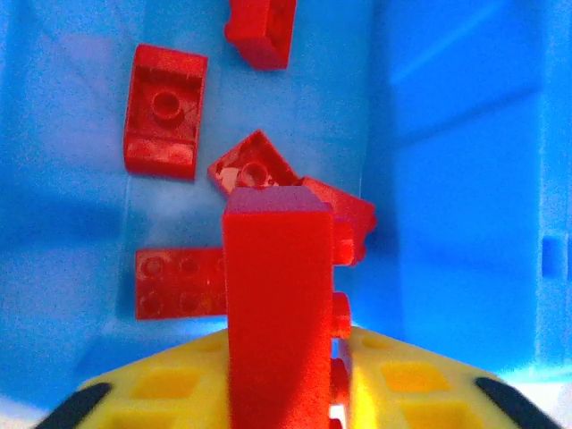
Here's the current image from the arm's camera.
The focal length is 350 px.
depth to the spot at (73, 89) (centimetres)	10.2
nearer item, the spot at (357, 413) vs the spot at (46, 352)	spot at (357, 413)
camera-to-spot at (150, 284) distance (centimetres)	15.3
camera proximity the spot at (479, 60) vs the spot at (244, 21)	spot at (479, 60)
distance from camera to the spot at (82, 275) (centimetres)	12.2
